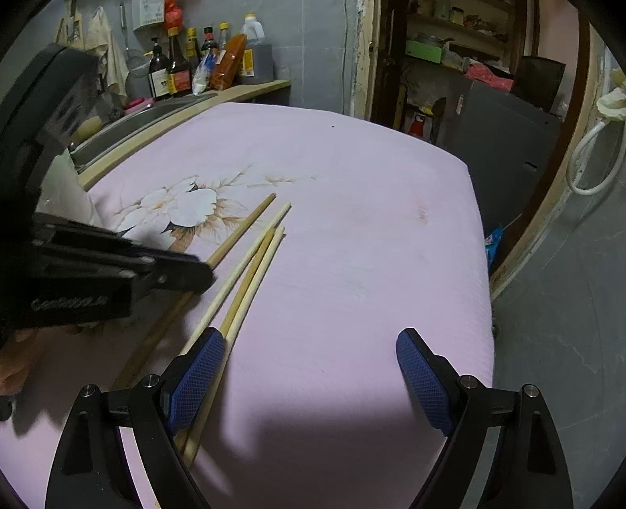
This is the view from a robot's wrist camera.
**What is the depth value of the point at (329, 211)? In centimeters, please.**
Depth: 19.2 centimetres.

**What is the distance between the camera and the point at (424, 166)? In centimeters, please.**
The point at (424, 166) sits about 25.8 centimetres away.

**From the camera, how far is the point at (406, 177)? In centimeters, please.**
Roughly 23.5 centimetres.

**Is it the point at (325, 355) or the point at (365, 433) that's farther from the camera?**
That would be the point at (325, 355).

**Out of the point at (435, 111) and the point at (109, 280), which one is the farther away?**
The point at (435, 111) is further.

